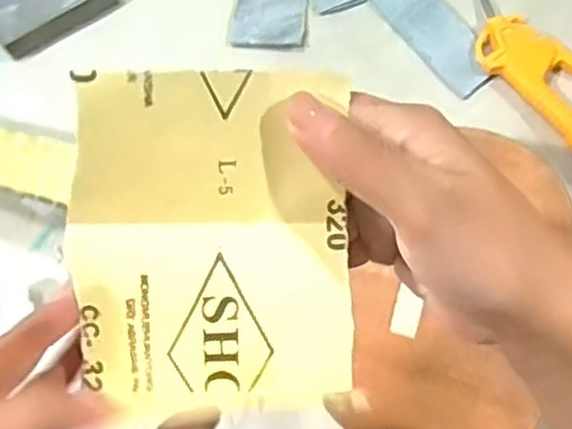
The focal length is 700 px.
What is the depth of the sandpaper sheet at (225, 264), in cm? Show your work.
Opposite edges: (203, 70), (203, 407)
Real span ≈ 10.9 cm
Span in pixels = 407 - 70 = 337 px
Depth = focal length * real span / span in pixels = 700 * 10.9 / 337 = 22.6 cm
